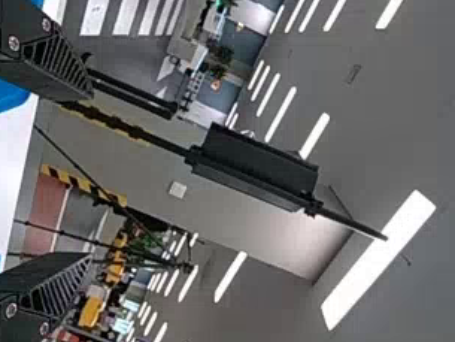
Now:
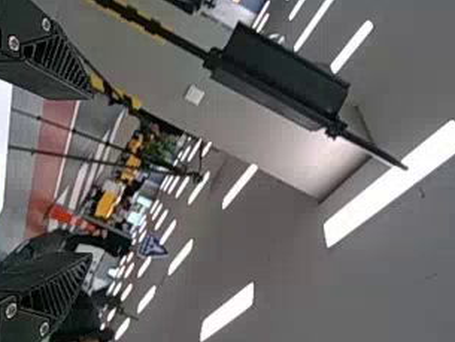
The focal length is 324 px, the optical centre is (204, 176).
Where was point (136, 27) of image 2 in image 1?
[121, 134]
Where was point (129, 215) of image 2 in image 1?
[115, 323]
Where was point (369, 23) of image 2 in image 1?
[325, 115]
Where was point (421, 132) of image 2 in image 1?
[392, 203]
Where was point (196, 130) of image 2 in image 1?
[182, 222]
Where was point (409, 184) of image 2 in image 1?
[393, 254]
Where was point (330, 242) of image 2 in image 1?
[331, 325]
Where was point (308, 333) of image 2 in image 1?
out of view
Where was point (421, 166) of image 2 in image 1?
[399, 235]
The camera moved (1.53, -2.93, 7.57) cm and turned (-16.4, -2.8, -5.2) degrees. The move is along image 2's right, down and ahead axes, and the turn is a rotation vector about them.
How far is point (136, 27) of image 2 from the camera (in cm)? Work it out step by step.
Same point in image 1: (121, 134)
Lens distortion: small
With the camera's turn undone = (121, 134) rotated by (16.4, 2.8, 5.2) degrees = (140, 27)
Disparity in x = 140 − 136 = 4 px, too small to triangulate
Depth ≈ 234.7 cm
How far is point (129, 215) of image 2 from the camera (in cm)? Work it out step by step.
Same point in image 1: (115, 323)
Lens distortion: small
With the camera's turn undone = (115, 323) rotated by (16.4, 2.8, 5.2) degrees = (130, 214)
Disparity in x = 130 − 129 = 1 px, too small to triangulate
Depth ≈ 1105.9 cm
